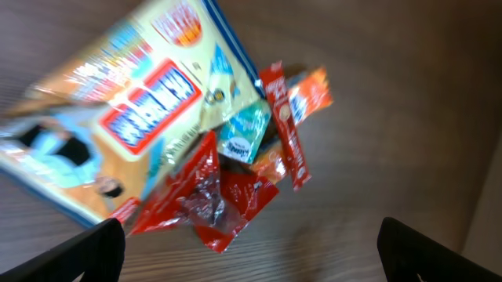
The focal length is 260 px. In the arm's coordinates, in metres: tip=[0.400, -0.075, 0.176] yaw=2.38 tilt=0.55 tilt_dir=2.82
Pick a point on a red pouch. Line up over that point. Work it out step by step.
Red pouch: at (271, 75)
Spot straight below the gripper: (165, 142)
Gap right in the picture ≈ 0.113 m
Gap up in the picture ≈ 0.062 m
Picture right, in the arm's axes = (cos(yaw), sin(yaw)) = (cos(2.38), sin(2.38)) = (-0.724, 0.690)
Picture up, in the arm's axes = (-sin(yaw), cos(yaw)) = (-0.690, -0.724)
Move = gap right · picture right + gap up · picture up = 0.113 · (-0.724, 0.690) + 0.062 · (-0.690, -0.724) = (-0.125, 0.033) m
Goal = tip + move = (0.400, -0.075) + (-0.125, 0.033) = (0.275, -0.042) m
Distance to move = √((-0.125)² + 0.033²) = 0.129 m
Lined up to begin with (within 0.02 m)? 0.129 ≥ 0.02, so no
